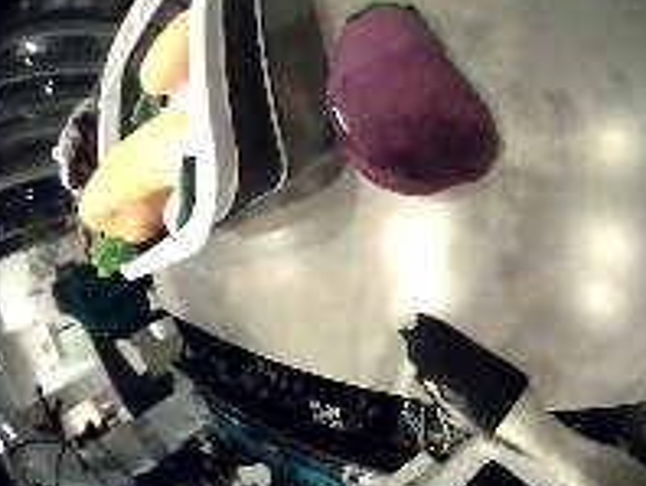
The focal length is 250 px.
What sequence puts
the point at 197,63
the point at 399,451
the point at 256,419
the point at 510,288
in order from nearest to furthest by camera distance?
the point at 197,63
the point at 510,288
the point at 399,451
the point at 256,419

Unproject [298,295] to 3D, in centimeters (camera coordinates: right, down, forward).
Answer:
(-3.0, 6.0, 28.7)

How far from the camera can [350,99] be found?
0.397ft

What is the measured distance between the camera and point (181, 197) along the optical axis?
18.0 centimetres

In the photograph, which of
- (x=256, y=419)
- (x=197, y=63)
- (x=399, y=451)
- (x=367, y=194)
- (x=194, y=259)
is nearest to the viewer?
(x=197, y=63)

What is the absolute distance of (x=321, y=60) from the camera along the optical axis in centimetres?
20.8

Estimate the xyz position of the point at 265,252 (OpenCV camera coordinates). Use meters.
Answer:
(-0.069, 0.012, 0.301)

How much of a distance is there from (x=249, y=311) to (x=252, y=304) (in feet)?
0.054

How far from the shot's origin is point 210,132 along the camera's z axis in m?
0.125

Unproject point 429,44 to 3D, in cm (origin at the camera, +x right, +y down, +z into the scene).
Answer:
(5.2, -11.4, 10.5)

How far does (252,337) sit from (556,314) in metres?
0.384

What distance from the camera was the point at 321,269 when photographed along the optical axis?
259 millimetres

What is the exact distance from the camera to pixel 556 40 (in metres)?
0.091

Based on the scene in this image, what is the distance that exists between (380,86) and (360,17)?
65 mm

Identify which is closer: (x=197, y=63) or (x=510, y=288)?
(x=197, y=63)

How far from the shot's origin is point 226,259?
0.353 m

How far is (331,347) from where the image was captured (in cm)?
27.9

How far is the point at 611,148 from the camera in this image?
88 mm

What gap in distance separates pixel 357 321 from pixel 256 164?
17.6 cm

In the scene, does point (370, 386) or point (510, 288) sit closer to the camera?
point (510, 288)

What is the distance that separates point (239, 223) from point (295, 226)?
9.4 cm

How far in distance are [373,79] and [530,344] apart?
23.5cm
